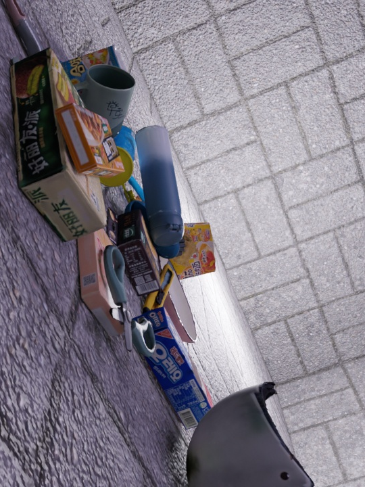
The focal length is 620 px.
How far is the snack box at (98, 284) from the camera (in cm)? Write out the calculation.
Opposite edges: (94, 231), (109, 335)
Actual size ≈ 13.7 cm
Size in the image = √((109 - 94)² + (335 - 231)²) = 105 px
Depth = focal length · actual size / size in the image = 620 · 13.7 / 105 = 80.9 cm
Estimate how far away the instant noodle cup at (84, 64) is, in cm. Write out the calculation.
Opposite edges: (66, 74), (117, 55)
Actual size ≈ 9.7 cm
Size in the image = √((117 - 66)² + (74 - 55)²) = 54 px
Depth = focal length · actual size / size in the image = 620 · 9.7 / 54 = 111.4 cm
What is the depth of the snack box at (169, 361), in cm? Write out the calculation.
Opposite edges: (142, 313), (200, 420)
Actual size ≈ 18.6 cm
Size in the image = √((200 - 142)² + (420 - 313)²) = 122 px
Depth = focal length · actual size / size in the image = 620 · 18.6 / 122 = 94.5 cm
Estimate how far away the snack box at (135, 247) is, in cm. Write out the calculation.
Opposite edges: (123, 212), (151, 292)
Actual size ≈ 14.2 cm
Size in the image = √((151 - 123)² + (292 - 212)²) = 85 px
Depth = focal length · actual size / size in the image = 620 · 14.2 / 85 = 103.6 cm
